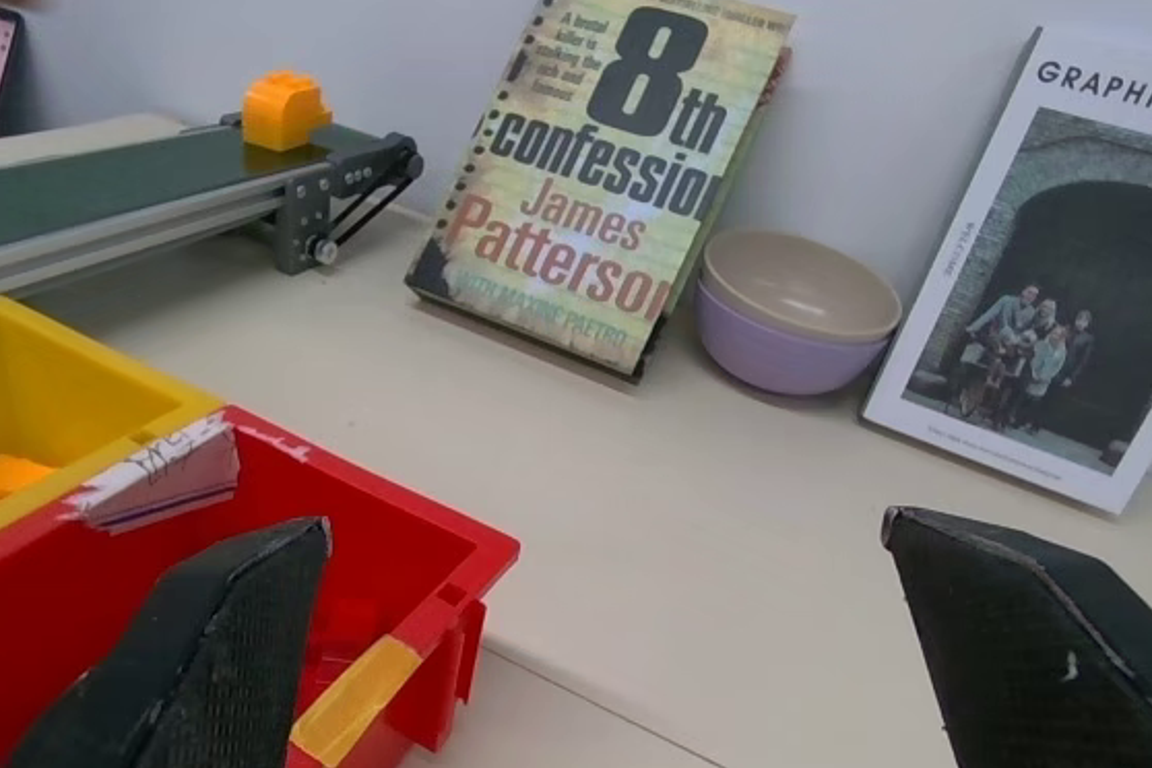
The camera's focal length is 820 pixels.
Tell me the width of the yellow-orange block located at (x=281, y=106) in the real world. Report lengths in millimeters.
64 mm.

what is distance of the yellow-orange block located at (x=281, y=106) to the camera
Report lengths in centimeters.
54.7 cm.

